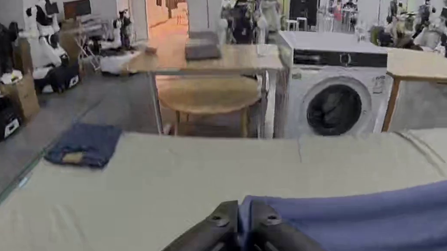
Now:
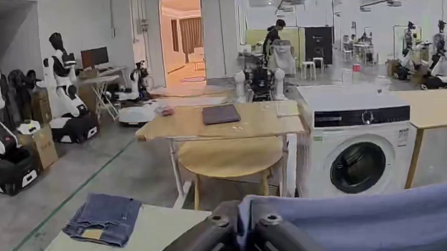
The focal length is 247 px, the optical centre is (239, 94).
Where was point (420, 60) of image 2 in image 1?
[403, 29]
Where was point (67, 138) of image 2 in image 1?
[48, 88]
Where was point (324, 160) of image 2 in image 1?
[302, 99]
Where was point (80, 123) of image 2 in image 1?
[61, 73]
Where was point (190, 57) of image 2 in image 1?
[173, 12]
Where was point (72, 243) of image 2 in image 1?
[53, 170]
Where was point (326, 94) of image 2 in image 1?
[307, 37]
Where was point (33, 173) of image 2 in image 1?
[15, 122]
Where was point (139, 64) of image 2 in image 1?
[123, 12]
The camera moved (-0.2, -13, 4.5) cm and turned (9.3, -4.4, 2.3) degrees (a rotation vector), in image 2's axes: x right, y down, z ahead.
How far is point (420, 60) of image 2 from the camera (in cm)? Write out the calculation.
In image 1: (403, 29)
Lens distortion: too large to triangulate
Estimated depth ≈ 511.1 cm
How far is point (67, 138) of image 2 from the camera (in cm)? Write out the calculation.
In image 1: (48, 88)
Lens distortion: too large to triangulate
Estimated depth ≈ 283.0 cm
